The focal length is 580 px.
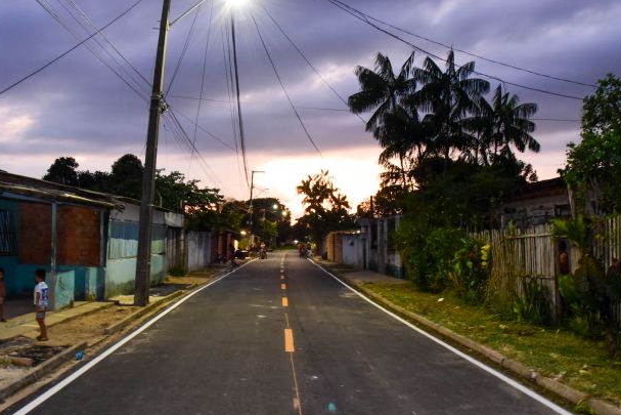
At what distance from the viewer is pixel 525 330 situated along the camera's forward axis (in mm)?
12115

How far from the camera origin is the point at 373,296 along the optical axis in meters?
20.5

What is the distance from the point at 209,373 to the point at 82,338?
13.4 feet

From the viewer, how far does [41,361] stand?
8678 millimetres

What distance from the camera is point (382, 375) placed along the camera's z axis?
8.22 meters

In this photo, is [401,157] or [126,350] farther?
[401,157]

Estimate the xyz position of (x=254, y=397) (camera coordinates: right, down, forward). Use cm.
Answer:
(-67, 225, 690)

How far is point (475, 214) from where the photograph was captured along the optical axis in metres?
22.7

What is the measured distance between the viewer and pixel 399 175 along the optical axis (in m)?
40.9

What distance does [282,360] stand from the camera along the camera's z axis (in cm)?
913

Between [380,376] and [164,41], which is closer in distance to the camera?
[380,376]

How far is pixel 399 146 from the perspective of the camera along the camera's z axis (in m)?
37.8

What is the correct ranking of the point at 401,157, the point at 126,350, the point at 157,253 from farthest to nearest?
the point at 401,157
the point at 157,253
the point at 126,350

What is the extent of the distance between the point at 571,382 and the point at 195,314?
9.75 meters

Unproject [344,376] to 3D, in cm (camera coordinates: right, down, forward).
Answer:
(46, 234, 810)

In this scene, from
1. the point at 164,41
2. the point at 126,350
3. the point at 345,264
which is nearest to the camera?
the point at 126,350

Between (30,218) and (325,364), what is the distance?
516 inches

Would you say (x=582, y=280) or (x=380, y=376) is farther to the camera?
(x=582, y=280)

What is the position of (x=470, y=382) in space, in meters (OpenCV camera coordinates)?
(2.16, 2.37, 7.96)

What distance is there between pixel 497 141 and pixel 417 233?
19.9 metres

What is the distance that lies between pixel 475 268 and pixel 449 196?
13.4 meters

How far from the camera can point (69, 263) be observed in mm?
17543

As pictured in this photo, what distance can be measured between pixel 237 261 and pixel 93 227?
111ft
